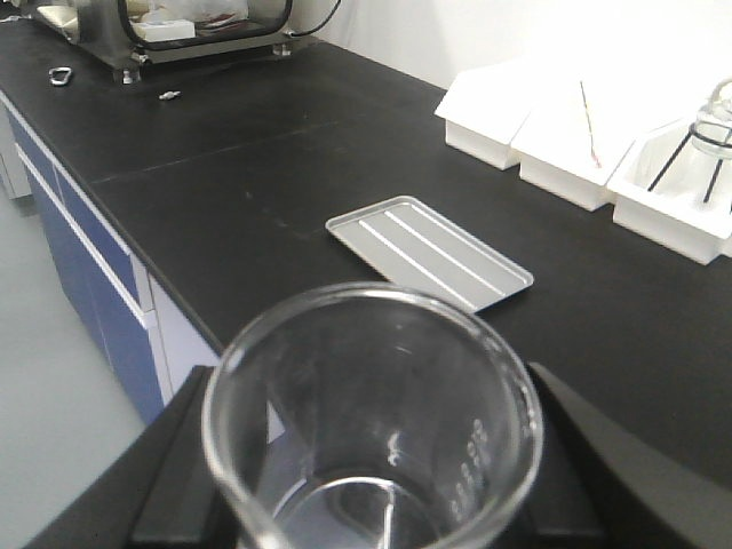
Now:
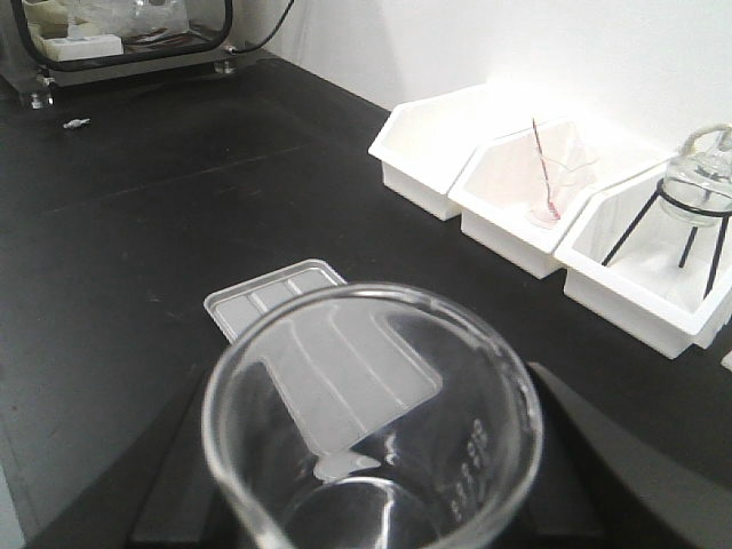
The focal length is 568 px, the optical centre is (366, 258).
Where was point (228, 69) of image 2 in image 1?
[284, 51]
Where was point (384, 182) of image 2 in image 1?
[446, 141]
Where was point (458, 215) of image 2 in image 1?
[516, 164]
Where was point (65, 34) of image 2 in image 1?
[146, 19]
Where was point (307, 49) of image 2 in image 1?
[354, 34]
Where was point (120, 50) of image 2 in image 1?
[193, 34]
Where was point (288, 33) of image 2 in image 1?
[338, 20]
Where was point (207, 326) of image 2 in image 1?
[330, 243]
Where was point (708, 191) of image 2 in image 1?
[730, 129]
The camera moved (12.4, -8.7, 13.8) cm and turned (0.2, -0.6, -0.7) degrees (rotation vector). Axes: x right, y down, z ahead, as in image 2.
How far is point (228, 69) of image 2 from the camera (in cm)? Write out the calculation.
In image 1: (284, 51)
Lens distortion: small
Corrected for the turn = (284, 51) rotated by (-0.2, 0.6, 0.7) degrees = (293, 53)
Disparity in x = 293 − 228 = 65 px
Pixels from centre = 293 − 366 = -73 px
Depth = (focal length × move right − pixels from centre × move ahead) ÷ disparity = (568 × 12.4 − (-73) × 13.8) ÷ 65 = (7043.2 − (-1007.4)) ÷ 65 = 8050.6 ÷ 65 = 123.9 cm
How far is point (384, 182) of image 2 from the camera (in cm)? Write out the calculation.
In image 1: (446, 141)
Lens distortion: small
Corrected for the turn = (446, 141) rotated by (-0.2, 0.6, 0.7) degrees = (453, 144)
Disparity in x = 453 − 384 = 69 px
Pixels from centre = 453 − 366 = 87 px
Depth = (focal length × move right − pixels from centre × move ahead) ÷ disparity = (568 × 12.4 − 87 × 13.8) ÷ 69 = (7043.2 − 1200.6) ÷ 69 = 5842.6 ÷ 69 = 84.7 cm
